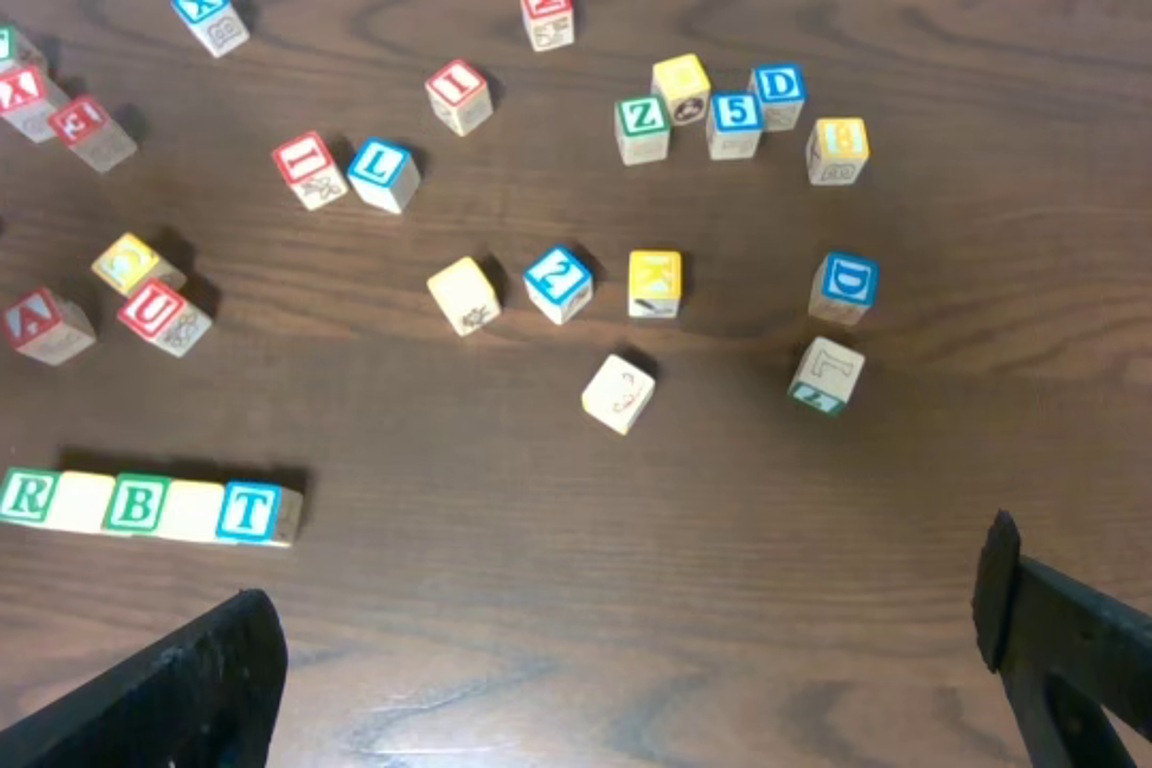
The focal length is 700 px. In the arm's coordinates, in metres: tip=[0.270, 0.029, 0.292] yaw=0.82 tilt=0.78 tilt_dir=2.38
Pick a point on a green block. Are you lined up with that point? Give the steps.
Green block: at (28, 487)
Spot straight below the gripper: (611, 634)
Offset right in the picture ≈ -0.313 m
Offset up in the picture ≈ 0.072 m
Picture right, in the arm's axes = (cos(yaw), sin(yaw)) = (cos(0.82), sin(0.82)) = (0.682, 0.731)
Picture up, in the arm's axes = (-sin(yaw), cos(yaw)) = (-0.731, 0.682)
Move = offset right · picture right + offset up · picture up = -0.313 · (0.682, 0.731) + 0.072 · (-0.731, 0.682) = (-0.266, -0.180) m
Goal = tip + move = (0.270, 0.029) + (-0.266, -0.180) = (0.004, -0.151) m
Distance to move = √((-0.266)² + (-0.180)²) = 0.321 m
Lined up (within 0.02 m)? 0.321 ≥ 0.02, so no
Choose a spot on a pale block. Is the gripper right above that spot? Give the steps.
Pale block: at (459, 286)
Spot straight below the gripper: (611, 634)
Offset right in the picture ≈ -0.090 m
Offset up in the picture ≈ 0.190 m
Picture right, in the arm's axes = (cos(yaw), sin(yaw)) = (cos(0.82), sin(0.82)) = (0.682, 0.731)
Picture up, in the arm's axes = (-sin(yaw), cos(yaw)) = (-0.731, 0.682)
Move = offset right · picture right + offset up · picture up = -0.090 · (0.682, 0.731) + 0.190 · (-0.731, 0.682) = (-0.200, 0.064) m
Goal = tip + move = (0.270, 0.029) + (-0.200, 0.064) = (0.070, 0.093) m
Distance to move = √((-0.200)² + 0.064²) = 0.210 m
Lined up (within 0.02 m)? 0.210 ≥ 0.02, so no
